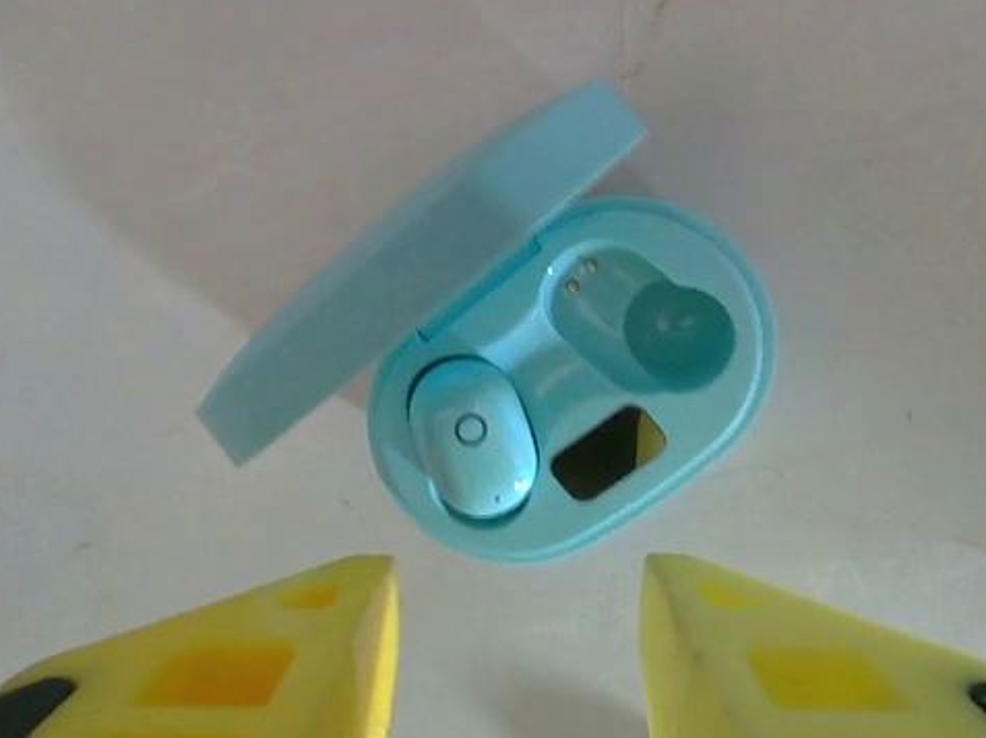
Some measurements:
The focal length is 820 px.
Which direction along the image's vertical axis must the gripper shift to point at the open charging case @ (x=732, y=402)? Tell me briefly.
Up, in its own frame.

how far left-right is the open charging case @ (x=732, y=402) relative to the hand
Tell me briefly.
Maybe 27mm right.

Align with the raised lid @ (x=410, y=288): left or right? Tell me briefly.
The answer is left.

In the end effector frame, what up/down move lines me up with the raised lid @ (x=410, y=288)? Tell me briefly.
Moving 41mm up aligns it.

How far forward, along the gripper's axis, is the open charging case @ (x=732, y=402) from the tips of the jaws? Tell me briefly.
About 20mm, forward only.

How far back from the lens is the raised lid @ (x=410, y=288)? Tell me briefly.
Around 73mm.

